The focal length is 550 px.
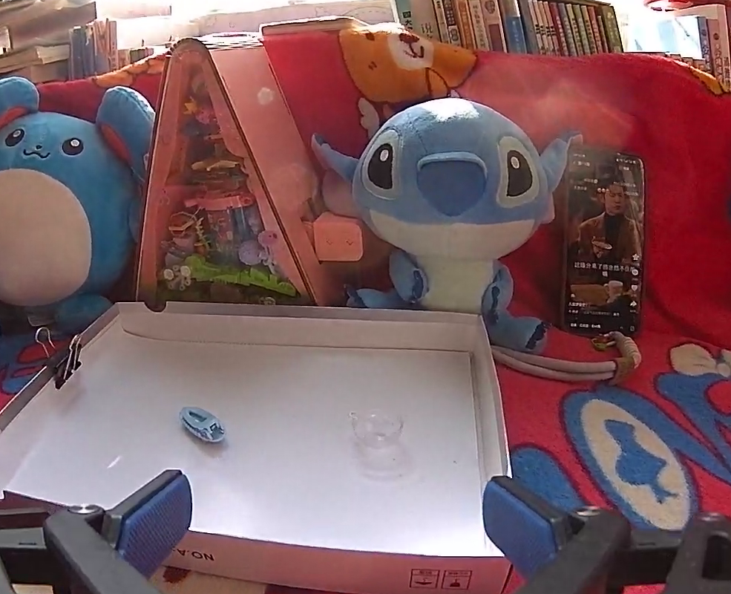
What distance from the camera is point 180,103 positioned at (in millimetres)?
389

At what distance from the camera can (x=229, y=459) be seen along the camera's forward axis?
12.18 inches

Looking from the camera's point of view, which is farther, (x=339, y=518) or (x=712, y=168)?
(x=712, y=168)

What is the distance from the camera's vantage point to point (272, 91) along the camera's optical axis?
0.446 metres

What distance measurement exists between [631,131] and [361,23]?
0.266 m

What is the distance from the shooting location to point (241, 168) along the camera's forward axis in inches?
16.41

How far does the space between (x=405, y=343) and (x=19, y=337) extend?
35.5cm

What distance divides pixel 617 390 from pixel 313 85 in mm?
364

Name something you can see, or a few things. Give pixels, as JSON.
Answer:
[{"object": "clear cup", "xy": [376, 431]}]

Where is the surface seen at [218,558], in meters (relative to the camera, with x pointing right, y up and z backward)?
(-0.066, -0.117, -0.224)

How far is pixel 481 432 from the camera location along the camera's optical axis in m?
0.329

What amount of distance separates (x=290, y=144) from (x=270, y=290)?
126 mm

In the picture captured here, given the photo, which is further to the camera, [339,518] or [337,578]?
[339,518]

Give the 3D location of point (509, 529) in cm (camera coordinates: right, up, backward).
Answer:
(3.2, -4.9, -10.9)

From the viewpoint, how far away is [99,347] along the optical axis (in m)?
0.402

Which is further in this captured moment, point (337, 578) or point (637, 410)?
point (637, 410)

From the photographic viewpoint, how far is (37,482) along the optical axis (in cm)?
27.8

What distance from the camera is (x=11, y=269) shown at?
40.6cm
